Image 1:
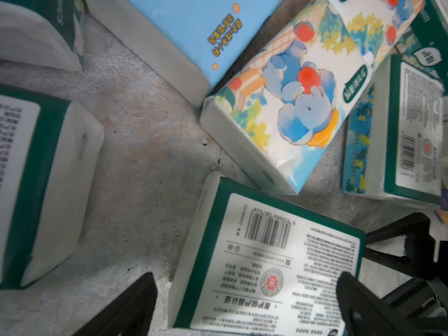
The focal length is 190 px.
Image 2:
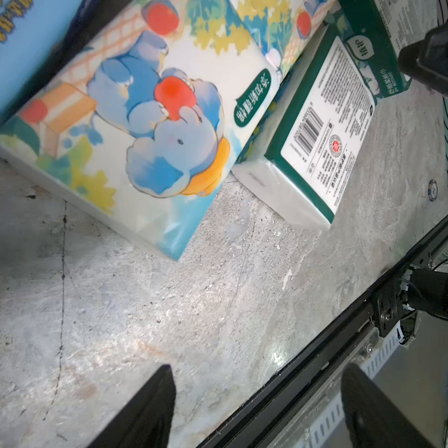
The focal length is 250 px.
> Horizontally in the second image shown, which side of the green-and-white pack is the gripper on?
left
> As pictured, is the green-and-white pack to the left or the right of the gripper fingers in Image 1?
left
